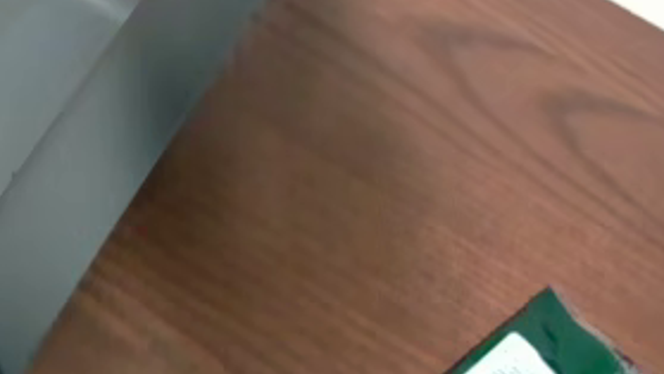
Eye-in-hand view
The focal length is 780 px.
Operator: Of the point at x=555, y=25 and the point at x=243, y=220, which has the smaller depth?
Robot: The point at x=243, y=220.
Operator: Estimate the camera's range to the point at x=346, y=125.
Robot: 457 mm.
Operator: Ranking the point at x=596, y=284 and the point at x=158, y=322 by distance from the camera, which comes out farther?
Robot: The point at x=596, y=284.
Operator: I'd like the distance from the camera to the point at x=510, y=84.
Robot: 504 mm.
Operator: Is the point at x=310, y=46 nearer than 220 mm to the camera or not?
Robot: No.
